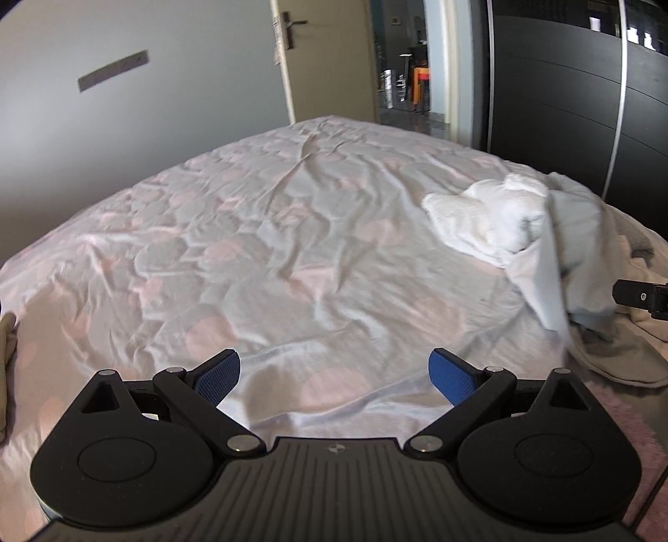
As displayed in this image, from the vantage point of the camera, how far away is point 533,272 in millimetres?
331

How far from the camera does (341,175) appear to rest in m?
0.69

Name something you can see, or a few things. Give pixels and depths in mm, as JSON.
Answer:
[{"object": "bed", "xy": [292, 234], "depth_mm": 522}, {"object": "grey wall", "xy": [125, 125], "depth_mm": 1329}, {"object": "white knit", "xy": [484, 225], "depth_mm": 433}]

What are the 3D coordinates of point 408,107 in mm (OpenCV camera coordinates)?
(943, -2211, 3502)

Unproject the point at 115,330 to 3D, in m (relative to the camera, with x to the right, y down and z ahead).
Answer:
(-0.341, 0.080, 0.389)

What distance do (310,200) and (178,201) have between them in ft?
1.28

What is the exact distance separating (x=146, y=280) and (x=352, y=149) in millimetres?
638

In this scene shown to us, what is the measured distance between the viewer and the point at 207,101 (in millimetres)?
1539

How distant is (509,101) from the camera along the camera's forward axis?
4.473 ft

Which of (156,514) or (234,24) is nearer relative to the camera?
(156,514)

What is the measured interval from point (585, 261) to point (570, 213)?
0.08 meters

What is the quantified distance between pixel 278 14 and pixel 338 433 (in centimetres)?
204.5

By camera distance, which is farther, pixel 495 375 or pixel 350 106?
pixel 350 106

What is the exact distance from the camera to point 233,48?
1435 mm

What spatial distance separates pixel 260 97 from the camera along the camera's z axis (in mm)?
1697

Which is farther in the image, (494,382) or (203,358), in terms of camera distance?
(203,358)

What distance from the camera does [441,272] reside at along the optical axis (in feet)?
1.37

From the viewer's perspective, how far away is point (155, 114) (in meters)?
1.41
